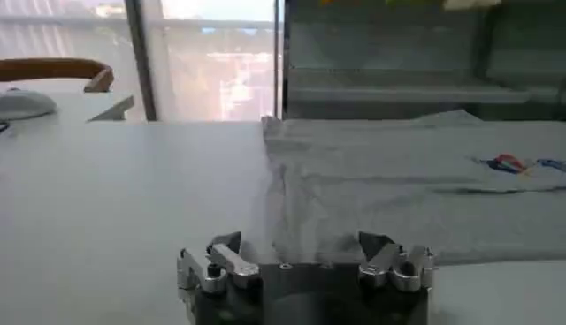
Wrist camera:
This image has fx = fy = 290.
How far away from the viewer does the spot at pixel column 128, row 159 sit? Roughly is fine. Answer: about 36 cm
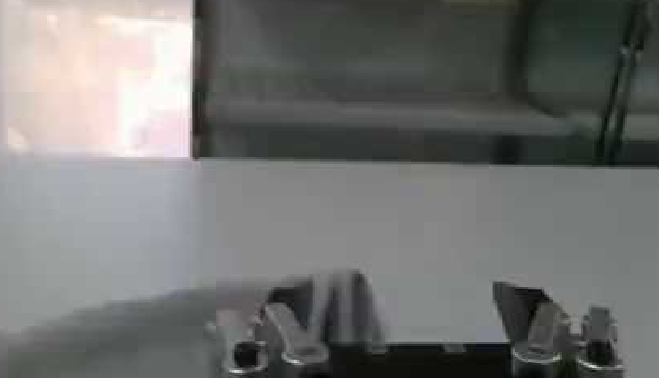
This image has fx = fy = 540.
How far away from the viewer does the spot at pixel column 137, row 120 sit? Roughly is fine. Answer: about 173 cm
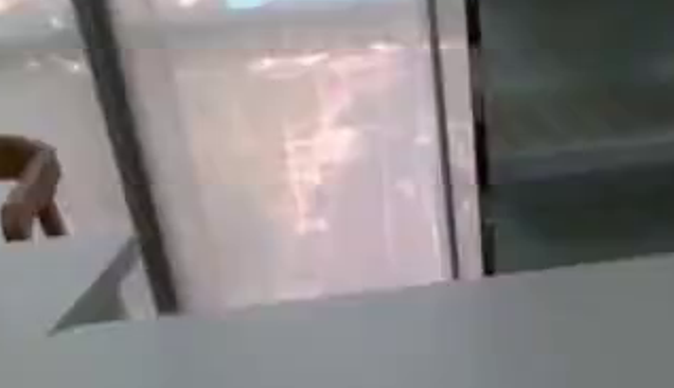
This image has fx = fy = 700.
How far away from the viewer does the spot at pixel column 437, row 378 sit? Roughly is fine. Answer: about 36 cm
